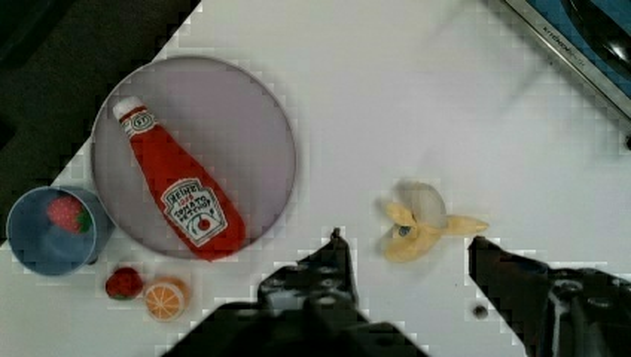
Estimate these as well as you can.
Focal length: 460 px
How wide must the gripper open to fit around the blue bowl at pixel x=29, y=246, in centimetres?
11.3 centimetres
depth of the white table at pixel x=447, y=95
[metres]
0.575 metres
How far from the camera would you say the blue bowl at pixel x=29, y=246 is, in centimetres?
55.2 centimetres
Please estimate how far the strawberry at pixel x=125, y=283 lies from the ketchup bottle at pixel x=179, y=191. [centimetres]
14.4 centimetres
